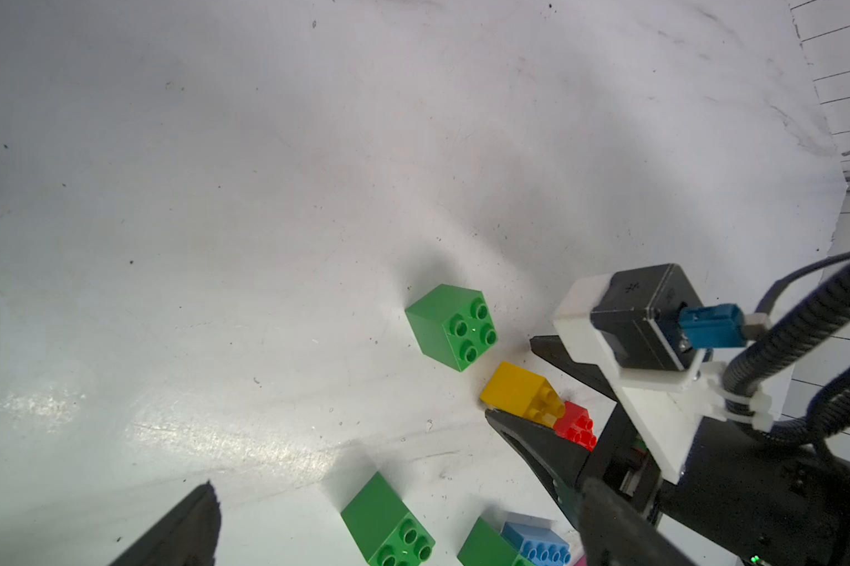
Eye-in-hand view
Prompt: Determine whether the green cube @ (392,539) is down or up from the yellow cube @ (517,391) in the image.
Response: Down

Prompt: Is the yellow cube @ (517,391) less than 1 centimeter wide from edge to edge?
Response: No

